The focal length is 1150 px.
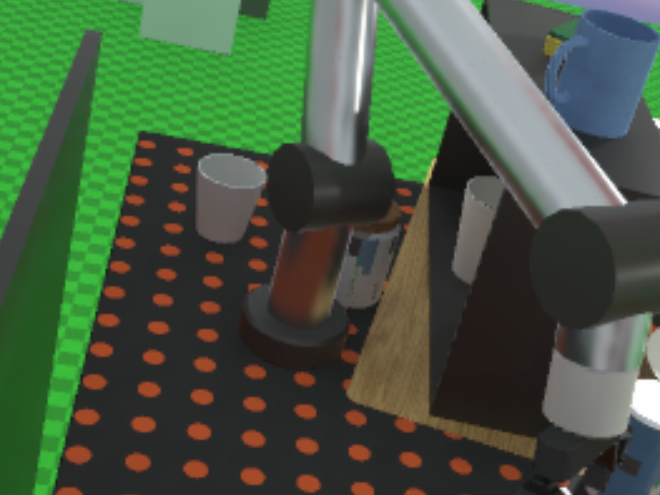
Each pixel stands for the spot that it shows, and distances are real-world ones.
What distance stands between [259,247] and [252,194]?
0.07 meters

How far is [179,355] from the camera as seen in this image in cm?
111.5

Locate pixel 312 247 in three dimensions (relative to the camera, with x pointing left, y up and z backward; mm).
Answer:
(16, 0, -1088)

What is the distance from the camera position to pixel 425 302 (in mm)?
1293

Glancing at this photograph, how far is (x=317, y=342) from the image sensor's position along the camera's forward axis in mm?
1123

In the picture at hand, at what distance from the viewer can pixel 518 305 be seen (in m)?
1.05

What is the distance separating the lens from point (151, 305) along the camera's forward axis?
1175mm

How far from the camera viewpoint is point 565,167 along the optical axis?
2.663 feet

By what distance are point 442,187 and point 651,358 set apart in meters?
0.40

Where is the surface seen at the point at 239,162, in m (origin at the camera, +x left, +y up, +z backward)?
(0.103, 0.098, -1.323)

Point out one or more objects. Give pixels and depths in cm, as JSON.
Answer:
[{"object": "cup", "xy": [227, 204], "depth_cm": 127.2}, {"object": "can", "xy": [648, 451], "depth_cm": 100.8}]

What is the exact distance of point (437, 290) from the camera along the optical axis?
1309 mm

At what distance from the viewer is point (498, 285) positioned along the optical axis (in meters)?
1.04
